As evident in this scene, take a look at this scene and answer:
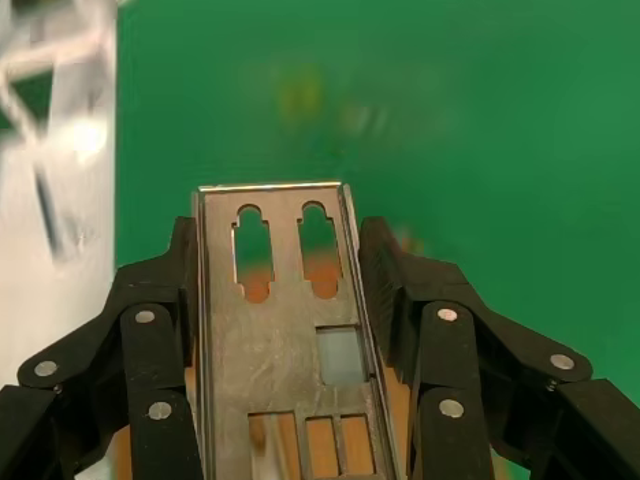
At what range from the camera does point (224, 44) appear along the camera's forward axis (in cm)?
48.3

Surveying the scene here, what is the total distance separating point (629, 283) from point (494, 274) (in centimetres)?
6.8

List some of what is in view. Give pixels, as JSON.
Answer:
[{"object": "plate", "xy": [279, 346]}]

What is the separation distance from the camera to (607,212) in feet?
1.21

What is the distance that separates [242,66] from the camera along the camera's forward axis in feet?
1.53

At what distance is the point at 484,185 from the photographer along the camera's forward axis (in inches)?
15.20

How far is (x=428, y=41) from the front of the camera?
455 millimetres

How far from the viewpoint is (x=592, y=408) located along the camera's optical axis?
104 mm

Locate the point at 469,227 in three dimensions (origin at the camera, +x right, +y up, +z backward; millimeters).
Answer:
(88, 8, -372)

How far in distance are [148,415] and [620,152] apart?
36.9cm

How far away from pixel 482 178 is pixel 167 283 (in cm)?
29.5

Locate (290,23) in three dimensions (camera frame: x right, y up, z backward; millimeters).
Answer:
(-25, 178, -485)

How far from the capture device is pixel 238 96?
451 millimetres

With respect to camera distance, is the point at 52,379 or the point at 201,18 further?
the point at 201,18

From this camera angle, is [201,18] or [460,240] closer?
[460,240]

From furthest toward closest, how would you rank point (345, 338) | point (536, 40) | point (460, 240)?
point (536, 40), point (460, 240), point (345, 338)

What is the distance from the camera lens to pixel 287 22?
1.595ft

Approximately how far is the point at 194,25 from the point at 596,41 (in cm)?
30.9
